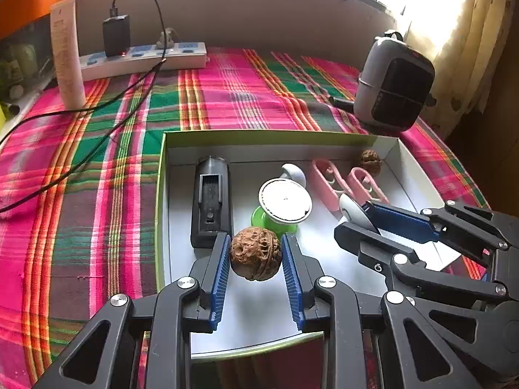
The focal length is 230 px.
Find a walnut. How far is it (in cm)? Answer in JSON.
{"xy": [255, 253], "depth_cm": 10.5}
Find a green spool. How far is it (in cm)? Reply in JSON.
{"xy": [284, 200], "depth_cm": 13.6}
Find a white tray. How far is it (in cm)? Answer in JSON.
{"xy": [412, 167], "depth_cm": 20.0}
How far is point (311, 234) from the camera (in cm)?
16.1
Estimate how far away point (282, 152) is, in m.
0.194
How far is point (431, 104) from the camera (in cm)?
57.5
